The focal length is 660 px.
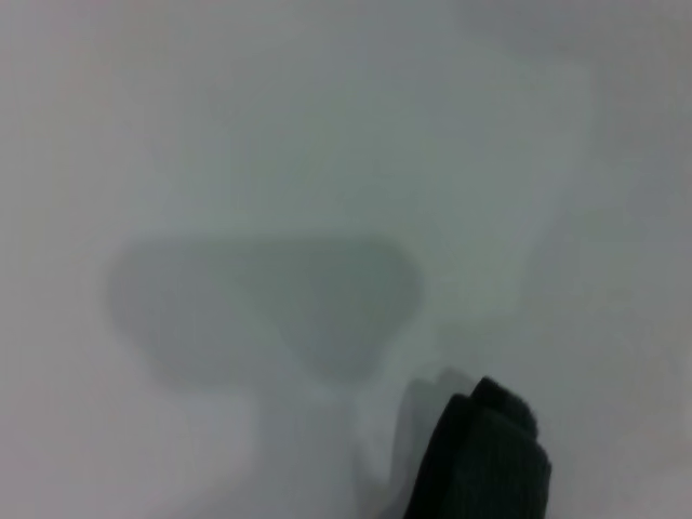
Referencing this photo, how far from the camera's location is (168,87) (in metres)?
0.248

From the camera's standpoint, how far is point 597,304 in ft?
0.763

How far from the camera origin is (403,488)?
0.214m

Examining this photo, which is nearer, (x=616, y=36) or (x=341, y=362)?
(x=341, y=362)

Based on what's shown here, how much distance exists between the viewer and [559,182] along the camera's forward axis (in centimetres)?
24.3

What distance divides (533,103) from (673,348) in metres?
0.101

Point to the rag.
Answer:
(483, 463)

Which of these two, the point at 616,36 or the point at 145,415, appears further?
the point at 616,36

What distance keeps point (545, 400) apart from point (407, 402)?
0.046 m

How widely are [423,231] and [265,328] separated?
0.216ft

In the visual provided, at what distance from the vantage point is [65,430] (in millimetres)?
216

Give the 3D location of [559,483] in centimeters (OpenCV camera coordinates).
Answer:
(7.2, 7.2, 21.6)

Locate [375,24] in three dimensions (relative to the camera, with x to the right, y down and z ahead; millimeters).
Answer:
(14, -92, 257)

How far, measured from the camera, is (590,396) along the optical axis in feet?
0.737

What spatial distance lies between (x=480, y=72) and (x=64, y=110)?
156mm

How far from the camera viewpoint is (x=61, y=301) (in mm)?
227

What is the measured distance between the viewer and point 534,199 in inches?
9.50
